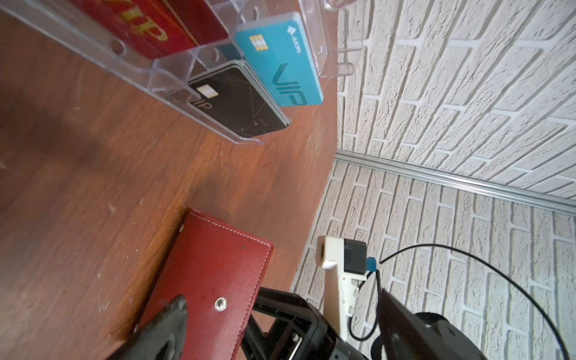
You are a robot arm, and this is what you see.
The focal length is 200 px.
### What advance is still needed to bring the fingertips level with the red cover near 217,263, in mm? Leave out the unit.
49

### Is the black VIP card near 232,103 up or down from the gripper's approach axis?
up

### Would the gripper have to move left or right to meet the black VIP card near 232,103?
left

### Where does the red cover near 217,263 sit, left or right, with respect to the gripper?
left

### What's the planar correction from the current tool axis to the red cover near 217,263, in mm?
46 left, 26 down

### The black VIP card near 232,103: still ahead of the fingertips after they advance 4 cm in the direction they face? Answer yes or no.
Yes

